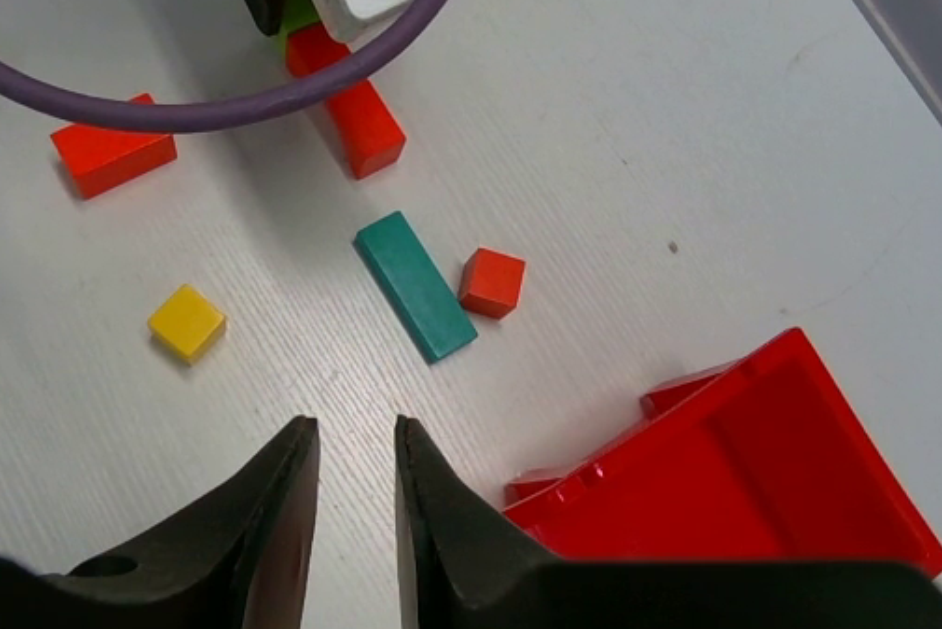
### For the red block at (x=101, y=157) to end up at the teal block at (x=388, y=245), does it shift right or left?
right

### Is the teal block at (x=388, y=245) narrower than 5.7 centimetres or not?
Yes

